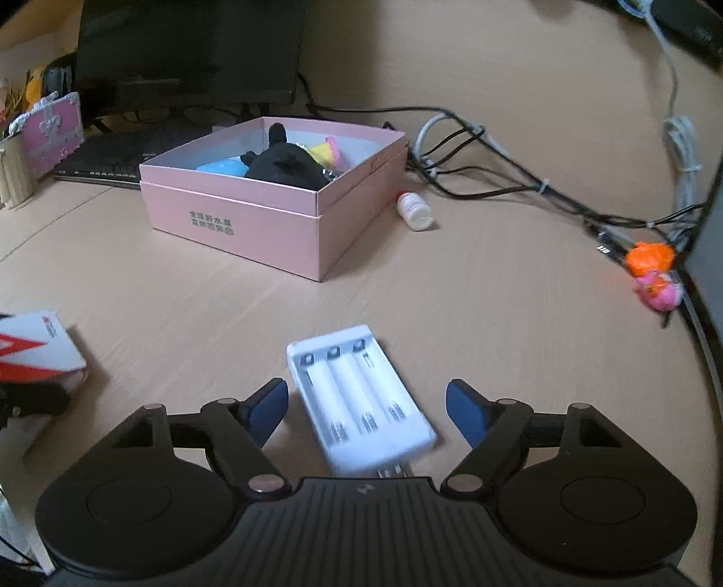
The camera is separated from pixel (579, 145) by 32.7cm.
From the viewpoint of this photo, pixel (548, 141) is 34.6cm away.
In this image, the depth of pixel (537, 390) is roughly 17.7cm.
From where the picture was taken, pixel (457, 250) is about 28.1cm away.
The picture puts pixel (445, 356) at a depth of 19.3cm.
